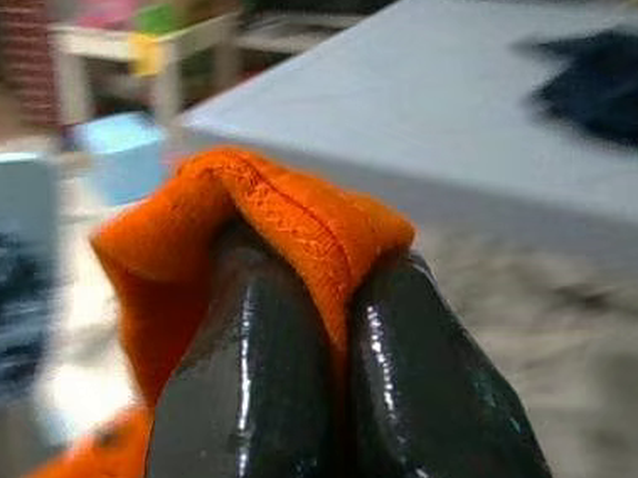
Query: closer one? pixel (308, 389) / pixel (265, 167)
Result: pixel (308, 389)
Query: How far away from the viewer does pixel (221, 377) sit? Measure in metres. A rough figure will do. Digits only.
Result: 0.06
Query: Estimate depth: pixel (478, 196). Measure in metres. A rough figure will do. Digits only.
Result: 0.48
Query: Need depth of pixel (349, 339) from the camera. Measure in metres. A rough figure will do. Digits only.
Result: 0.07
